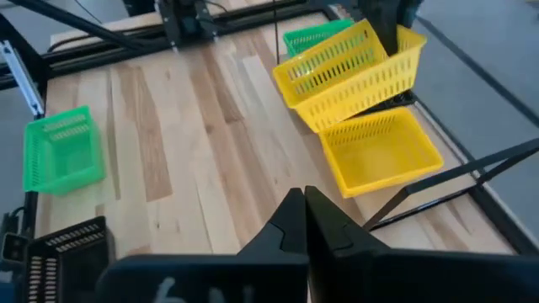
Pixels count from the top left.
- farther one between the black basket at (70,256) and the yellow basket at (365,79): The black basket.
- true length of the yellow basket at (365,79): 17.6 centimeters.
